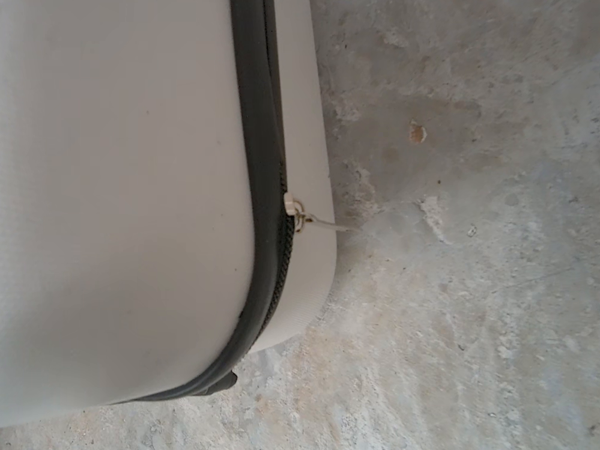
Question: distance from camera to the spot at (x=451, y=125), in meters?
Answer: 0.220 m.

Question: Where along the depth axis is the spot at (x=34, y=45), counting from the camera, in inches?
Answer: 2.6 in.

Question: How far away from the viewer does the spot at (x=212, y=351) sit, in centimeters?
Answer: 12.1 cm.

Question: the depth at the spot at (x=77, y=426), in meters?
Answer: 0.322 m.

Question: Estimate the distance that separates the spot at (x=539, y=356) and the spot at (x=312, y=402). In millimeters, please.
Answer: 112 mm.

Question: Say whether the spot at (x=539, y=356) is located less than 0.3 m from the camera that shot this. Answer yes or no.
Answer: Yes.

